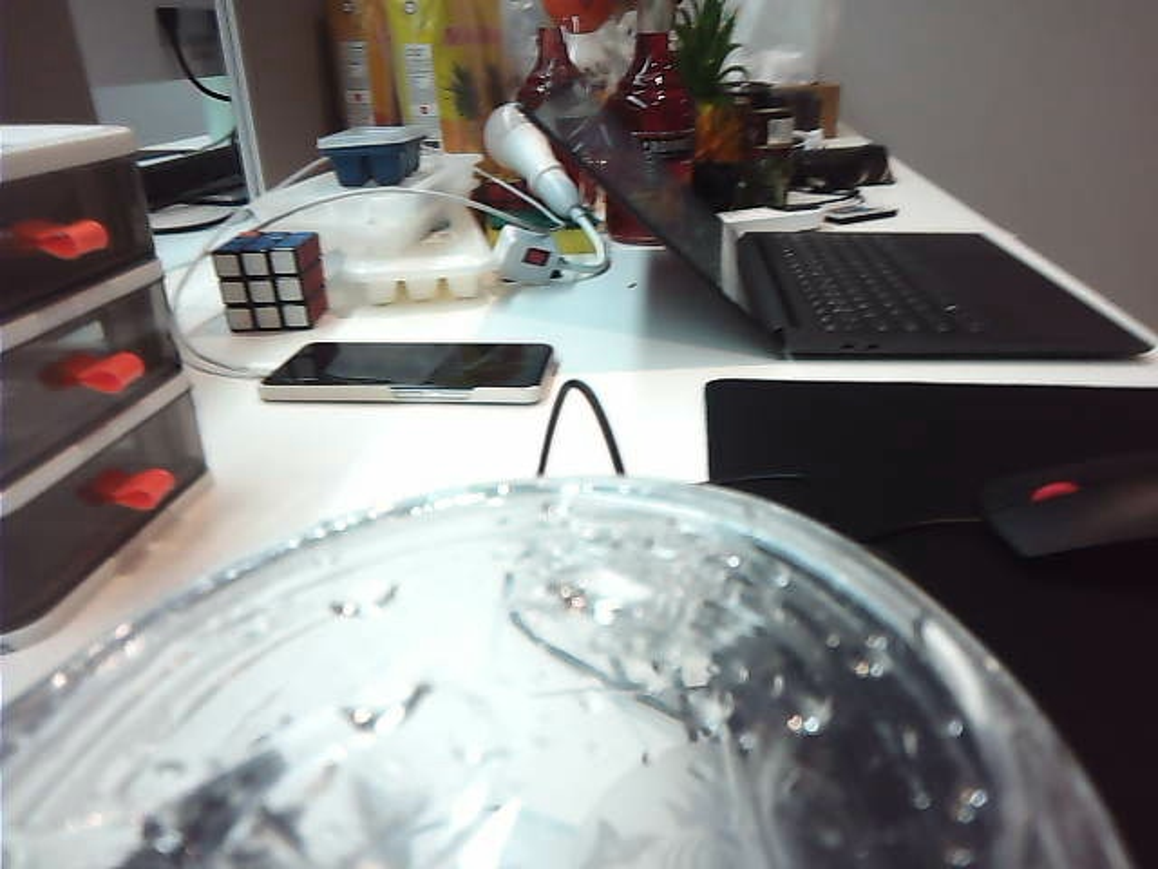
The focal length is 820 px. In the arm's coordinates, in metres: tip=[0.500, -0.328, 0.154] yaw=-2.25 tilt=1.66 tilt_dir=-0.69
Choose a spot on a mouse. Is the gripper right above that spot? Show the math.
Mouse: pixel (1095, 502)
Spot straight below the gripper: below the picture
Error right in the picture ≈ 0.187 m
Error up in the picture ≈ 0.203 m
Picture right, in the arm's axes = (cos(yaw), sin(yaw)) = (cos(-2.25), sin(-2.25)) = (-0.628, -0.778)
Picture up, in the arm's axes = (-sin(yaw), cos(yaw)) = (0.778, -0.628)
Move = error right · picture right + error up · picture up = 0.187 · (-0.628, -0.778) + 0.203 · (0.778, -0.628) = (0.040, -0.273) m
Target = tip + move = (0.500, -0.328) + (0.040, -0.273) = (0.540, -0.601) m
Distance to move = √(0.040² + (-0.273)²) = 0.276 m
Lined up (within 0.02 m)? 0.276 ≥ 0.02, so no
